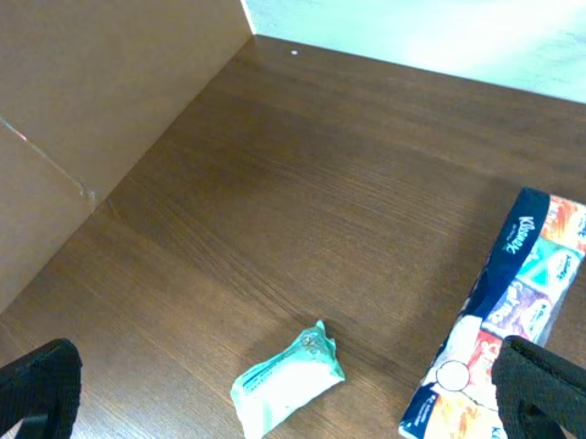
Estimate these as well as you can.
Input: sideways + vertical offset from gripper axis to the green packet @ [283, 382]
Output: You'd move 1.7 centimetres left and 22.8 centimetres down.
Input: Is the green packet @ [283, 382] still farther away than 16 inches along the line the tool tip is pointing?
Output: nope
